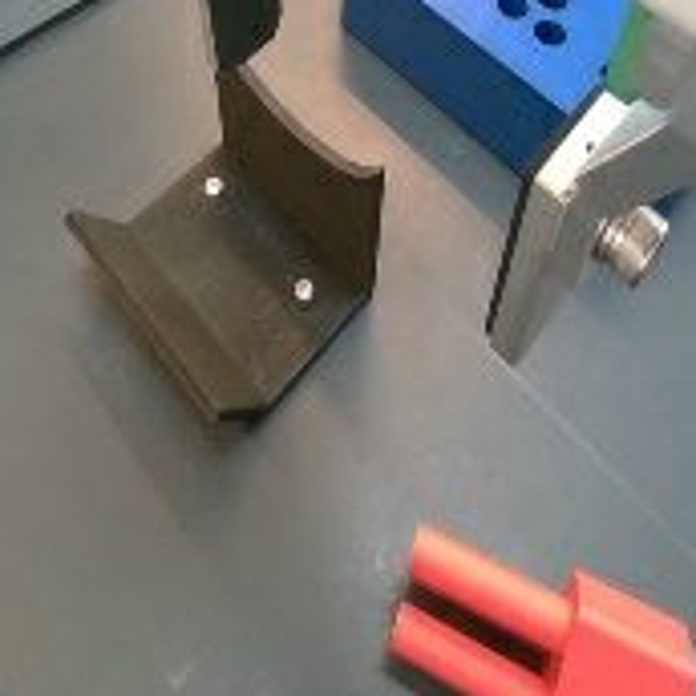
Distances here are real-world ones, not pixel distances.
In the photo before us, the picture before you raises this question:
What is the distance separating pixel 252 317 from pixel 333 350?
4.4 centimetres

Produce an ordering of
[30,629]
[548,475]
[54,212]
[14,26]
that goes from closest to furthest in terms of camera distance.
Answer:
1. [30,629]
2. [548,475]
3. [54,212]
4. [14,26]

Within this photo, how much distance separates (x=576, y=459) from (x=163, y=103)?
291 mm

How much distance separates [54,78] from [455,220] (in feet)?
0.88

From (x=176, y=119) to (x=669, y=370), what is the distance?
306mm

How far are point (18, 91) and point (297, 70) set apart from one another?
18.2cm

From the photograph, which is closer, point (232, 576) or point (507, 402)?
point (232, 576)

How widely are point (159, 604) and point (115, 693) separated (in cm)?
3.0

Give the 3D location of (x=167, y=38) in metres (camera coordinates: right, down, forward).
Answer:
(-0.124, -0.160, 0.420)

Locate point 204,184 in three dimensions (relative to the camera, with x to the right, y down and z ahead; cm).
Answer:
(-8.3, -7.2, 36.1)

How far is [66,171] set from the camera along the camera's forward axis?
37.0 centimetres

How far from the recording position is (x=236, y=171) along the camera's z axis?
0.37 m

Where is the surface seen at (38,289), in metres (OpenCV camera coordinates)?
(-0.167, -0.024, 0.336)

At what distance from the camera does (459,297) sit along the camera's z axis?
0.34 meters

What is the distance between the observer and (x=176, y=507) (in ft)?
0.96

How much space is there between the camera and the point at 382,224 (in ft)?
1.19

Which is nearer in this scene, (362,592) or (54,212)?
(362,592)

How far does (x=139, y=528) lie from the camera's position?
11.37 inches

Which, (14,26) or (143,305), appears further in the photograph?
(14,26)

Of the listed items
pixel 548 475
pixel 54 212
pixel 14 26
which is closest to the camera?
pixel 548 475

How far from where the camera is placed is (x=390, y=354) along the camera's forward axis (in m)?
0.33

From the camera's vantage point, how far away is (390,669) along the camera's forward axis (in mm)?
270

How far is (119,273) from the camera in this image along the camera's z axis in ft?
0.98
